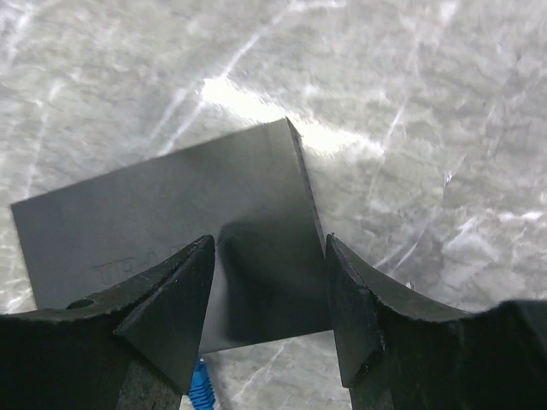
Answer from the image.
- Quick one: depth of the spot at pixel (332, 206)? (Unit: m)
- 0.174 m
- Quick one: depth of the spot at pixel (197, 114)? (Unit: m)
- 0.186 m
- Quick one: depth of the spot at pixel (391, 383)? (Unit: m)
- 0.067 m
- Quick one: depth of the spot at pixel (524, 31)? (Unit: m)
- 0.155 m
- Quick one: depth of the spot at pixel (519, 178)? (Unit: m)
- 0.158 m
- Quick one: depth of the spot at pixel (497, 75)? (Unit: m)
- 0.158 m
